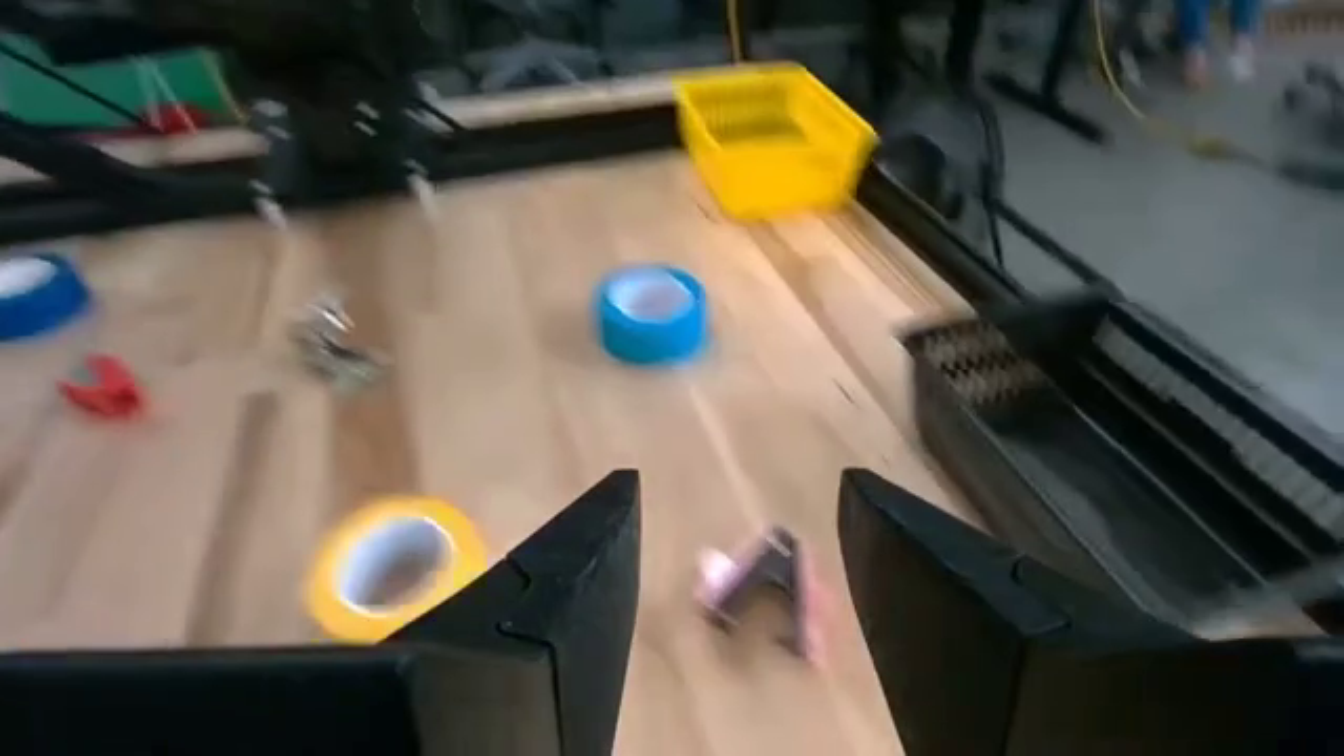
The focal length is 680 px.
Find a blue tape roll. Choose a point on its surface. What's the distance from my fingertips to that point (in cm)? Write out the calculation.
Where the fingertips would meet: pixel (751, 494), depth ≈ 10.9 cm
Blue tape roll: pixel (652, 295), depth ≈ 38.6 cm
Ahead = object depth − fingertip depth = 38.6 − 10.9 = 27.7 cm
Right of the fingertips ≈ -2.9 cm
Down from the fingertips ≈ -6.6 cm
Total distance = √(ahead² + right² + down²) = √(27.7² + (-2.9)² + (-6.6)²) = 28.6 cm
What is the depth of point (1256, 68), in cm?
320.0
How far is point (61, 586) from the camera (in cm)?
27.0
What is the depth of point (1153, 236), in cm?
211.3
